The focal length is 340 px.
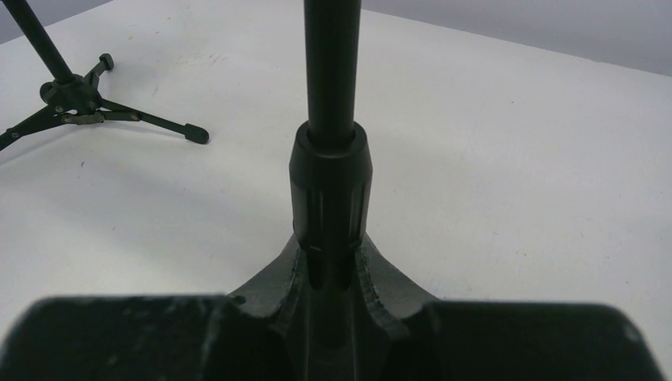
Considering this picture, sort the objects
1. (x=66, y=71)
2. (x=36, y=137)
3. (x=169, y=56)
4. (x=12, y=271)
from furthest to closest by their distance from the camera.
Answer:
(x=169, y=56)
(x=36, y=137)
(x=66, y=71)
(x=12, y=271)

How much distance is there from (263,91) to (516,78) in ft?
0.971

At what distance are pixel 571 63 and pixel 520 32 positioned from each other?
0.286 feet

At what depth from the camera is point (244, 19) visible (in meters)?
0.505

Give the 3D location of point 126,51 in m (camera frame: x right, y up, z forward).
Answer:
(-0.271, 0.182, 0.436)

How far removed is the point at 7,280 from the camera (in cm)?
22.7

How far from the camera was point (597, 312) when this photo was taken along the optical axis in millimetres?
33

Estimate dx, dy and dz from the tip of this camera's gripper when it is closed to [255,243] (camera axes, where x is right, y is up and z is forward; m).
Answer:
(-0.058, -0.018, 0.099)

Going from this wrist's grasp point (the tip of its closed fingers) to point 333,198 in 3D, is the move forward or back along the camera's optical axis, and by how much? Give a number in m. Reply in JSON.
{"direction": "back", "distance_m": 0.057}

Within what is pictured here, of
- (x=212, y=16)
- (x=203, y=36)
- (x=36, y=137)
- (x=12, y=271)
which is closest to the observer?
(x=12, y=271)

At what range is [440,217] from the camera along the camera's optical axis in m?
0.266

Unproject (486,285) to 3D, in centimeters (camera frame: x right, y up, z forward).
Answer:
(10.0, -6.2, 22.9)

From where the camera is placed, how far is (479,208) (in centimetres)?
27.2

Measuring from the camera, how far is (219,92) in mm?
376

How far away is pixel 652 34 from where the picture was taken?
412 mm

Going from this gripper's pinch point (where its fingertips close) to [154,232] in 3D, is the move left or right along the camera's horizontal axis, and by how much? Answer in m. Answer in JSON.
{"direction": "left", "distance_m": 0.135}

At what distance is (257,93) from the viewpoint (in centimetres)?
37.5

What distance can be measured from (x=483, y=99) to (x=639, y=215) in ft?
0.583

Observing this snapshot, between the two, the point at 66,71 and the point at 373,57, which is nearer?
the point at 66,71

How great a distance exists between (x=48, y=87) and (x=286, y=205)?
0.799ft

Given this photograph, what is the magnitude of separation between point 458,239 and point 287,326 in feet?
0.734

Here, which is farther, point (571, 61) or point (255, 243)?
point (571, 61)

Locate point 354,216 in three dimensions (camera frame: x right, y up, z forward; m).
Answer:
(0.005, -0.007, 0.100)

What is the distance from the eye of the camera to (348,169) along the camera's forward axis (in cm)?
8.8

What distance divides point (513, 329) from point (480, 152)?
1.019 ft

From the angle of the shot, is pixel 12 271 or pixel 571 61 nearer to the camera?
pixel 12 271

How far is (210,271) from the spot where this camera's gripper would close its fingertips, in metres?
0.125
